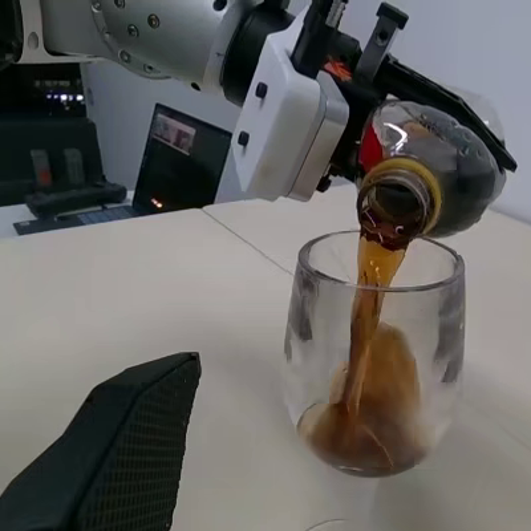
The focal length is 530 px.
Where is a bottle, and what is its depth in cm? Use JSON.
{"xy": [430, 179], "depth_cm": 17.4}
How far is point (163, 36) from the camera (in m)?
0.245
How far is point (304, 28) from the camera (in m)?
0.186
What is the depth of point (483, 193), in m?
0.191
